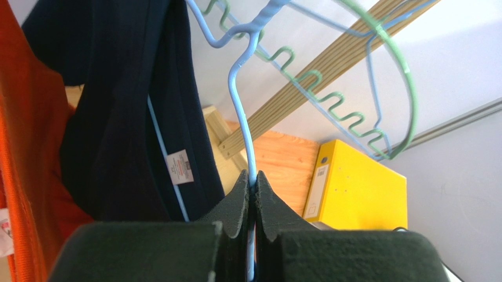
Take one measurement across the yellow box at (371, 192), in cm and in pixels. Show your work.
Real size ≈ 32.1 cm
Endpoints: (312, 178), (406, 201)
Size in pixels = sqrt((406 - 312)^2 + (201 - 178)^2) = 97 px
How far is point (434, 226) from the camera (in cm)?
87.0
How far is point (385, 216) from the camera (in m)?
0.763
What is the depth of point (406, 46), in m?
0.550
